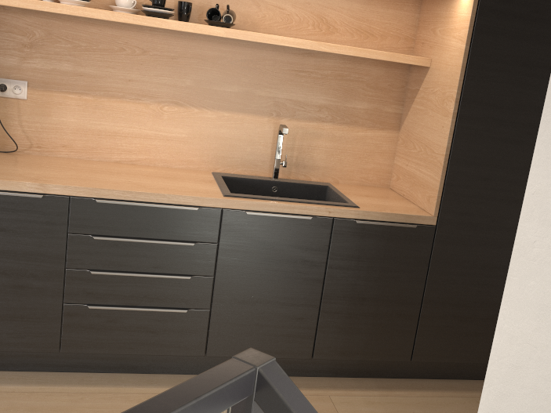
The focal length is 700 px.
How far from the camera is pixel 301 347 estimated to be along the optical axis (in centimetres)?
322

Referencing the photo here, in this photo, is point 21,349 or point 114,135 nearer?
point 21,349

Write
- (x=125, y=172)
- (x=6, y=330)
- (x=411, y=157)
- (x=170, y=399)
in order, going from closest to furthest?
(x=170, y=399) < (x=6, y=330) < (x=125, y=172) < (x=411, y=157)

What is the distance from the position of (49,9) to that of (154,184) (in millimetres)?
851

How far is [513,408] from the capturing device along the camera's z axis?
1892 millimetres

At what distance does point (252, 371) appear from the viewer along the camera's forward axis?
3.69 ft

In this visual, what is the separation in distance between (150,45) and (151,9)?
0.27 m

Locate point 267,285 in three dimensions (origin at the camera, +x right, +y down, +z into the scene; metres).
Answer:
(-0.03, 0.35, 3.11)

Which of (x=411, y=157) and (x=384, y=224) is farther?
(x=411, y=157)

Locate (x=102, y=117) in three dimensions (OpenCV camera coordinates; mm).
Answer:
(-829, -424, 3378)

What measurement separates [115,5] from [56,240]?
1144mm

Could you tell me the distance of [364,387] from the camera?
3.28 metres

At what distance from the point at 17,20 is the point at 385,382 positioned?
241cm

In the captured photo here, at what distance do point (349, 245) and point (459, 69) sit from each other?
0.92 meters

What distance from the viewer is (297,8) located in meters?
3.42

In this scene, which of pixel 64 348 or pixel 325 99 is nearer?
pixel 64 348

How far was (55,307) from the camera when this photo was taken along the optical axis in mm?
2956

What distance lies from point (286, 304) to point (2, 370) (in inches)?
49.2

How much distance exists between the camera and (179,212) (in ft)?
9.69

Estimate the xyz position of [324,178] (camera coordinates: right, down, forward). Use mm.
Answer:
(262, -149, 3664)

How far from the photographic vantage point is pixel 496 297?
11.0 ft

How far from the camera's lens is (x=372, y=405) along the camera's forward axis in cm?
312

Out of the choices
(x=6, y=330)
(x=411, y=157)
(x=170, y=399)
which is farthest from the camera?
(x=411, y=157)
